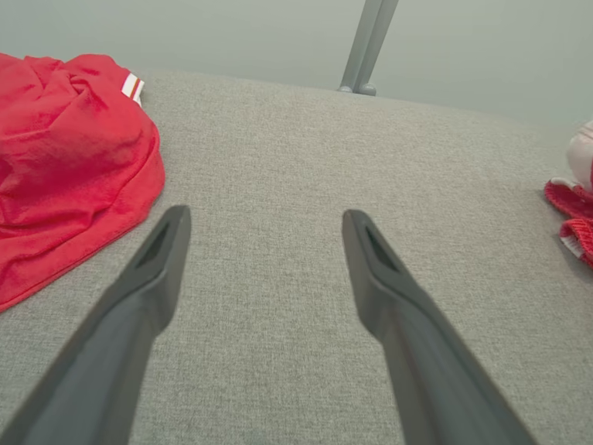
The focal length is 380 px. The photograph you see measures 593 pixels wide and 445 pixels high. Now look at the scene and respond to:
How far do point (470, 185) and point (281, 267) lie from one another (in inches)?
8.10

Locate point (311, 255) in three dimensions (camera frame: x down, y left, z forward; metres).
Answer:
(0.022, -0.010, 0.260)

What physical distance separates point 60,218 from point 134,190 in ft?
0.164

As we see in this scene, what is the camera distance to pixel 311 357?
217 mm

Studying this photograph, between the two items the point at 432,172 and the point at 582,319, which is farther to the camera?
the point at 432,172

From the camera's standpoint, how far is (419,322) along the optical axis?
75 millimetres

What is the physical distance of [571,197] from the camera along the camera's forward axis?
342mm

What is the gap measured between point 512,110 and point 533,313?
0.762m

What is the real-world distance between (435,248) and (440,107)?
0.281 meters

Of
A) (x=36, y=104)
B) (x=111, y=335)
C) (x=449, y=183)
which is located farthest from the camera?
(x=449, y=183)

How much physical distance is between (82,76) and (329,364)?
274 mm

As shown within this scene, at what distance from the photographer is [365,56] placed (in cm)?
73.0

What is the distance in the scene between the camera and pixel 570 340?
0.263 metres

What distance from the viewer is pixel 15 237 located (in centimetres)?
20.5

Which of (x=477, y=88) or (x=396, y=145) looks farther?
(x=477, y=88)

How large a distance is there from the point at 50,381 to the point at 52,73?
0.969 feet

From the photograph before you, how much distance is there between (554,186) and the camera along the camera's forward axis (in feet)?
1.163

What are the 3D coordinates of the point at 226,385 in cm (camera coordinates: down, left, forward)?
(8.5, 3.6, 19.7)

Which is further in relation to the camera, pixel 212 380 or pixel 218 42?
pixel 218 42

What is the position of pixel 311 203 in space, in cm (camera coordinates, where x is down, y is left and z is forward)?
(-1.5, -1.1, 29.3)

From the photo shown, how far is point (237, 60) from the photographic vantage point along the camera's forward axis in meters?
0.687

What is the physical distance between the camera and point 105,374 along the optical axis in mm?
63

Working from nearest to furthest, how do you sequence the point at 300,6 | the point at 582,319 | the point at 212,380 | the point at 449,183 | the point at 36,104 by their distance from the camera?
the point at 212,380
the point at 36,104
the point at 582,319
the point at 449,183
the point at 300,6
